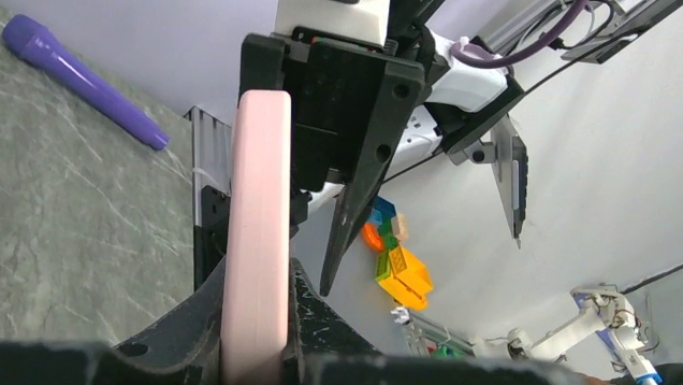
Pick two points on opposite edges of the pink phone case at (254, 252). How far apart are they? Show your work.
Physical size ≈ 1.1 cm
Endpoints: (227, 252), (288, 254)
Apparent size = √((288 − 227)² + (254 − 252)²) = 61 px
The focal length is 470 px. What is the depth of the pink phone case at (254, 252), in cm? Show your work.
Distance = focal length × physical size / apparent size = 470 × 1.1 / 61 = 8.5 cm
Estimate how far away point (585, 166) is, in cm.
140.2
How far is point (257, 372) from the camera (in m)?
0.080
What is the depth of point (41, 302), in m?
0.414
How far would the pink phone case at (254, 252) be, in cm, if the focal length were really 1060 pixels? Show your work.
Distance = focal length × physical size / apparent size = 1060 × 1.1 / 61 = 19.1 cm
